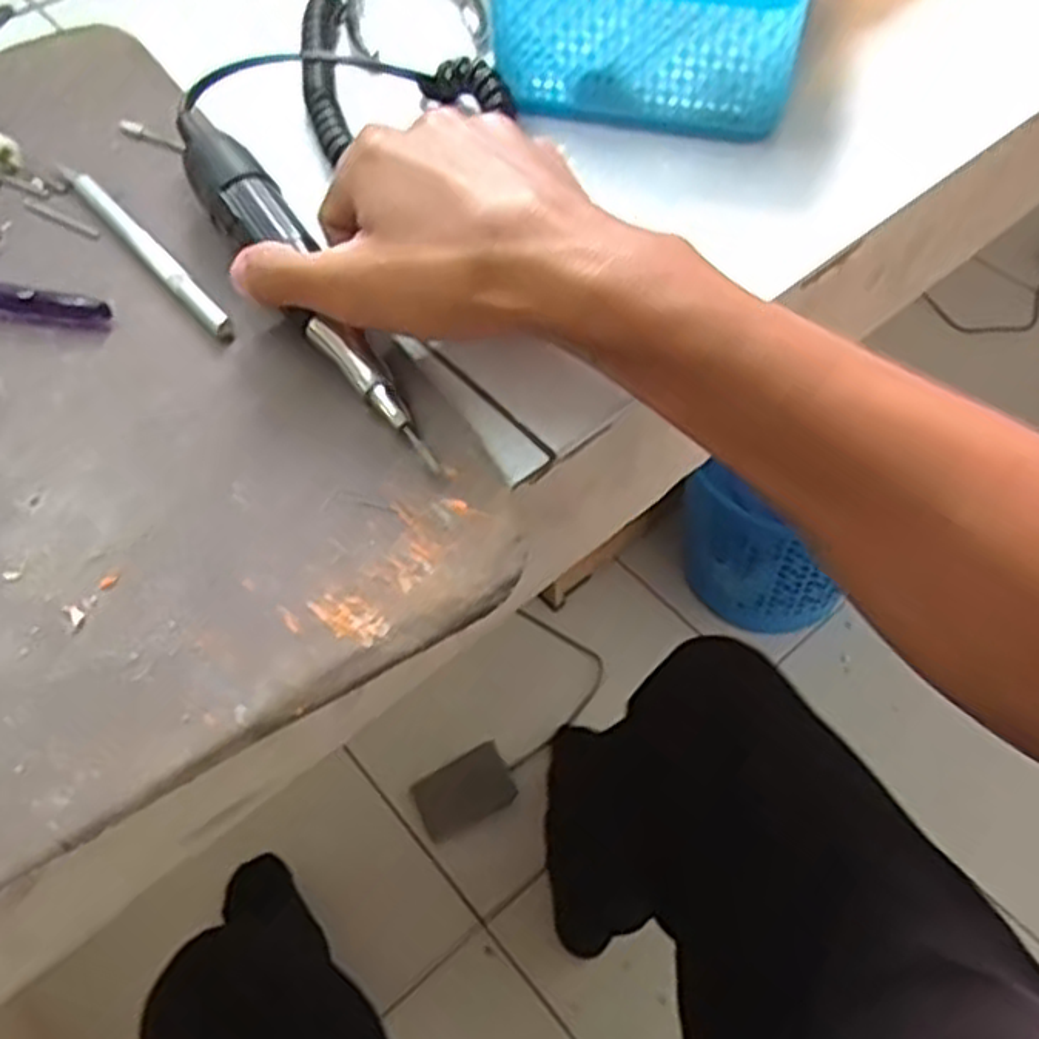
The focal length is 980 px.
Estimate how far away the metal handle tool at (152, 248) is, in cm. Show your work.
Edges: (65, 168), (231, 341)
Actual size across the view ≈ 9.3 cm
Apparent size = sqrt((231 - 65)^2 + (341 - 168)^2) = 240 px
Distance = focal length * actual size / apparent size = 980 * 9.3 / 240 = 38.0 cm
